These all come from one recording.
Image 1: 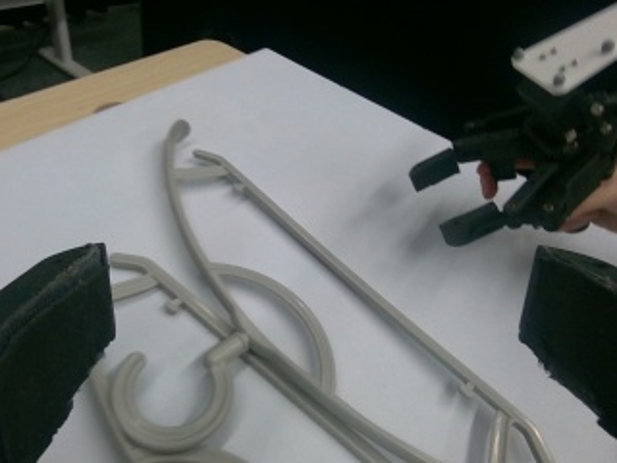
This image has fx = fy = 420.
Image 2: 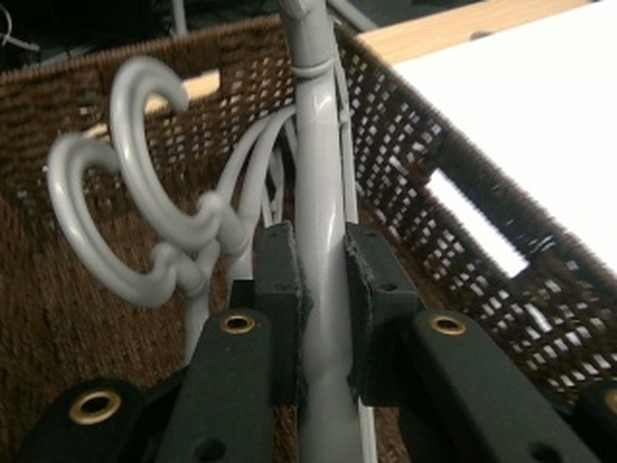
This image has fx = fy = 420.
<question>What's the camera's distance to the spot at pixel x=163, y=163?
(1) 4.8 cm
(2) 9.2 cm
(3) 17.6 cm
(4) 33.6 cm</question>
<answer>4</answer>
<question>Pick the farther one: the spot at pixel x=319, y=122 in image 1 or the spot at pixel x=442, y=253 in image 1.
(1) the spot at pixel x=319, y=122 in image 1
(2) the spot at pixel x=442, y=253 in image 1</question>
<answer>1</answer>
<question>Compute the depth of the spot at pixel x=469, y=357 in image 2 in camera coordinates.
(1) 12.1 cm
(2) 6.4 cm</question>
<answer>2</answer>
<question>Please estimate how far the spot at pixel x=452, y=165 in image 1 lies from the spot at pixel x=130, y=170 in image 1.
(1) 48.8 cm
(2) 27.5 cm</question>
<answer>2</answer>
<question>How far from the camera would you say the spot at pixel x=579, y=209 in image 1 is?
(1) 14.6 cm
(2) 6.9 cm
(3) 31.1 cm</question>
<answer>3</answer>
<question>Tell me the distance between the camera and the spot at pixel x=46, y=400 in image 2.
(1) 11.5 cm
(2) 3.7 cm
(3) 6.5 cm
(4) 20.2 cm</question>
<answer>4</answer>
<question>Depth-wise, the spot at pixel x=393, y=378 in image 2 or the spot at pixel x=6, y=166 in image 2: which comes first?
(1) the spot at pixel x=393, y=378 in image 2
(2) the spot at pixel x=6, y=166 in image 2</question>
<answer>1</answer>
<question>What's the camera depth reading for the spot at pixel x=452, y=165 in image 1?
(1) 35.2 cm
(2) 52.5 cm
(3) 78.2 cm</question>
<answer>1</answer>
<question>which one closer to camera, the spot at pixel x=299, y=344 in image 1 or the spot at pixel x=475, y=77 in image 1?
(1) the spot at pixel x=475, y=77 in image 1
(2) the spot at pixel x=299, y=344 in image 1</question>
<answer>2</answer>
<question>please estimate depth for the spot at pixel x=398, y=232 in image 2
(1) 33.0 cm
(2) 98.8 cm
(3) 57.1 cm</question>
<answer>1</answer>
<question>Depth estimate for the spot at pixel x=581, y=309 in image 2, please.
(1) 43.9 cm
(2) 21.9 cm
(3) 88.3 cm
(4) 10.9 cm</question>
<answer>2</answer>
